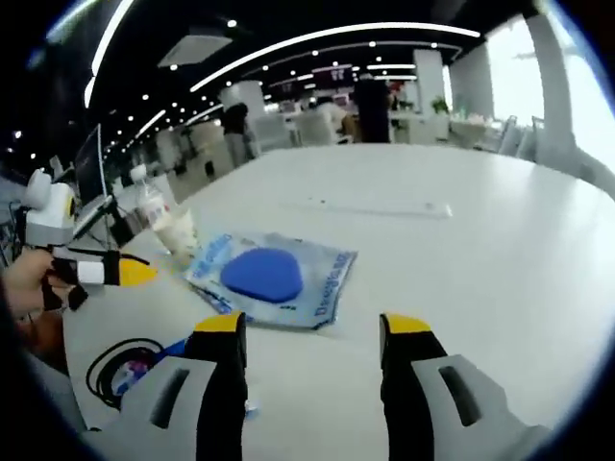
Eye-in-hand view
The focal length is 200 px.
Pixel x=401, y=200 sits 344 millimeters from the camera.
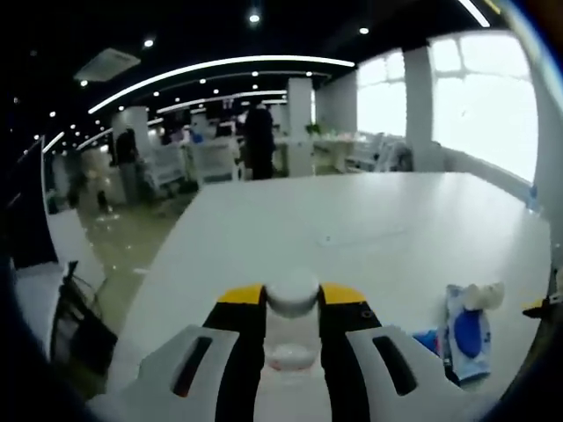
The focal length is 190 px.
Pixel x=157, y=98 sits 3715 millimeters from the camera.
